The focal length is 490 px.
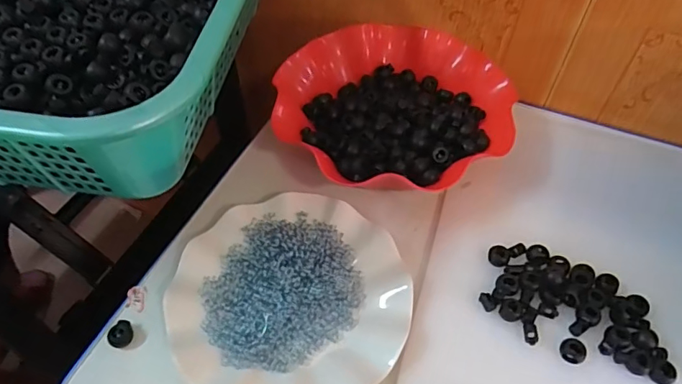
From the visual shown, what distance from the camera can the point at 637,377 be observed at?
1.149ft

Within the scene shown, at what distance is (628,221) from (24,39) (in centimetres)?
51.5

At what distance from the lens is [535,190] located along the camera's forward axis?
460 mm

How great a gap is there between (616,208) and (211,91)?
1.233 feet

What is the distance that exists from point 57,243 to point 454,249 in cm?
40.7

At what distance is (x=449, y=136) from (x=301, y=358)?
0.24 m

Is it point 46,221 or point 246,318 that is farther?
point 46,221

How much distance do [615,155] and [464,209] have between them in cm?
18.8

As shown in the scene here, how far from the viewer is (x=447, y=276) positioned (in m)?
0.40

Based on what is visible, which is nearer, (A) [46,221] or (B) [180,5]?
(B) [180,5]

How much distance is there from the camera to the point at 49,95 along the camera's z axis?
324 mm

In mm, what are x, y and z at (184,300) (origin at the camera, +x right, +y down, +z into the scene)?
(-120, 83, 374)

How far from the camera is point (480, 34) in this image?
51.9 cm

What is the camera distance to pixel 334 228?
419mm

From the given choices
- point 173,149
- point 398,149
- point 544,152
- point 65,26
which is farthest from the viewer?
point 544,152

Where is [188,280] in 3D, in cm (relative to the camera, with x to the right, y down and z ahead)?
(-12.1, 7.0, 38.7)

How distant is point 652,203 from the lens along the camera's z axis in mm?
460

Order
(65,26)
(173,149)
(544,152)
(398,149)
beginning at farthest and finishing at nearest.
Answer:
(544,152) > (398,149) > (65,26) > (173,149)

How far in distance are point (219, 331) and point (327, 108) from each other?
242 mm

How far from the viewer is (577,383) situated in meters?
0.35

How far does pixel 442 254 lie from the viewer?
1.370 feet

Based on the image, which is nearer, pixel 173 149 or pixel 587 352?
pixel 173 149

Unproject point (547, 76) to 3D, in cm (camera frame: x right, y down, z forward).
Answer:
(22.3, -12.5, 52.7)
